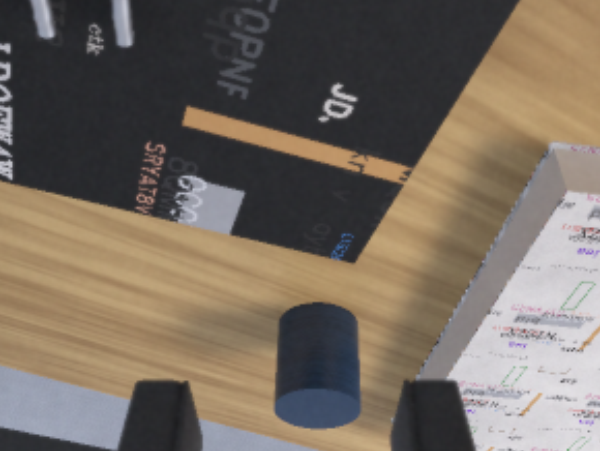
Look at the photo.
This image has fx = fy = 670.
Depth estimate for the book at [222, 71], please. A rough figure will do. Around 183 mm.
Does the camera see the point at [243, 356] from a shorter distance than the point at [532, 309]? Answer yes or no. No.
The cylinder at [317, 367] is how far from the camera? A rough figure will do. Around 255 mm.
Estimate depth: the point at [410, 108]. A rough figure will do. Around 190 mm.
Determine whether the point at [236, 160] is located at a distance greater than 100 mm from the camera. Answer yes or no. Yes.
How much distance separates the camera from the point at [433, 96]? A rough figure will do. Around 187 mm.
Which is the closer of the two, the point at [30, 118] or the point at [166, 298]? The point at [30, 118].
